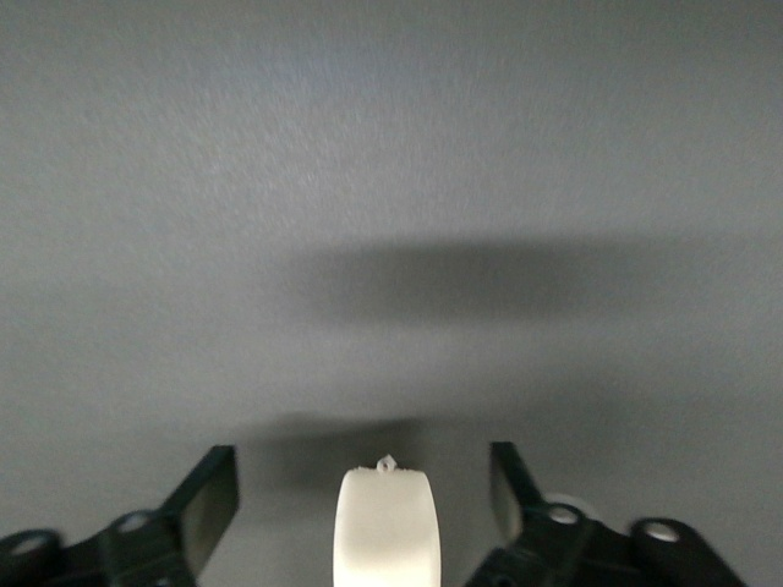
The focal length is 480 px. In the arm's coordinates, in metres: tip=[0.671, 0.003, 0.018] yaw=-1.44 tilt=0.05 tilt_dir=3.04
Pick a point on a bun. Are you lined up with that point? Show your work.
Bun: pixel (385, 528)
Going straight down, the gripper lands at: (365, 477)
Offset right in the picture: about 0.008 m
Offset up in the picture: about -0.002 m
Picture right, in the arm's axes = (cos(yaw), sin(yaw)) = (cos(-1.44), sin(-1.44)) = (0.130, -0.991)
Picture up, in the arm's axes = (-sin(yaw), cos(yaw)) = (0.991, 0.130)
Move = offset right * picture right + offset up * picture up = 0.008 * (0.130, -0.991) + (-0.002) * (0.991, 0.130) = (-0.001, -0.008) m
Target = tip + move = (0.671, 0.003) + (-0.001, -0.008) = (0.670, -0.005) m
Distance to move = sqrt((-0.001)^2 + (-0.008)^2) = 0.008 m
Lined up (within 0.02 m)? 0.008 < 0.02, so yes
